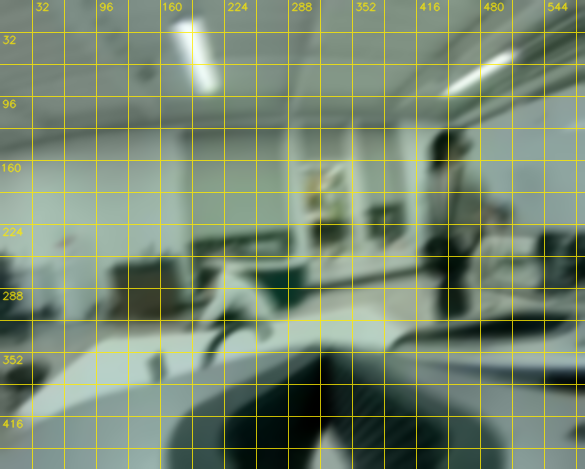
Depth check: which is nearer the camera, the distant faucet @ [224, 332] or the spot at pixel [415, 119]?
the distant faucet @ [224, 332]
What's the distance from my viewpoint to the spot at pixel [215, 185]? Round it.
3.9m
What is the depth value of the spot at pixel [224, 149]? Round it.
3.9m
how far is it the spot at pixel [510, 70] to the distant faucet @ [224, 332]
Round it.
4.3m
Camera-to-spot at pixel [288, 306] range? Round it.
3.3m
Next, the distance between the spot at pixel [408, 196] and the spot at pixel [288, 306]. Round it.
2.5m
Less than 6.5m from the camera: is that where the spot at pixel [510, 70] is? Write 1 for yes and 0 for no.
1
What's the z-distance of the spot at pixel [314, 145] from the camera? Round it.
4.0m
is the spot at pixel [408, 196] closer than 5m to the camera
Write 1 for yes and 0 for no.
1
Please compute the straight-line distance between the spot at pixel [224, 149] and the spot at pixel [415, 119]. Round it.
3.1m
